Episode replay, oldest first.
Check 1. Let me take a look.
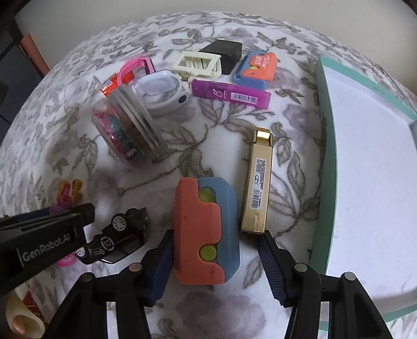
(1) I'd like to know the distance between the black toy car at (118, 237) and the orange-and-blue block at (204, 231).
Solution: 58 mm
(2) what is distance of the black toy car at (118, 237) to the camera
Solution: 100 mm
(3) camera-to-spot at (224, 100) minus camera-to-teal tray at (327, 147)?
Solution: 46 mm
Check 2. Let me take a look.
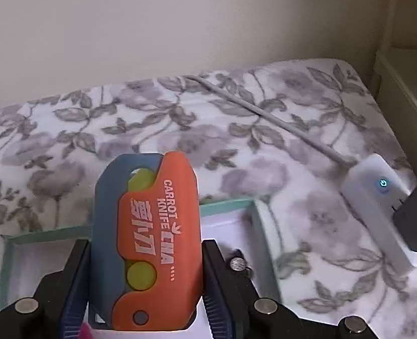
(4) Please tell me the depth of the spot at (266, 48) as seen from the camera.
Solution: 421 mm
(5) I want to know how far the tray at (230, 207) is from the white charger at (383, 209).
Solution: 144 mm
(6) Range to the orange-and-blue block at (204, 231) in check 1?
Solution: 103 mm
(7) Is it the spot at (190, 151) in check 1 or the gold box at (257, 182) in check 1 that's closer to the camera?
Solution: The gold box at (257, 182) in check 1
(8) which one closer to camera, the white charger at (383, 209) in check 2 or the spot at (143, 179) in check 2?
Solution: The spot at (143, 179) in check 2
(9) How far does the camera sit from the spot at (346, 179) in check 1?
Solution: 126 mm
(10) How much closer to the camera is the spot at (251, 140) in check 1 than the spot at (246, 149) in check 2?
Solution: 176 mm
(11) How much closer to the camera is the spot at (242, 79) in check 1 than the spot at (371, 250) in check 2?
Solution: 86 mm
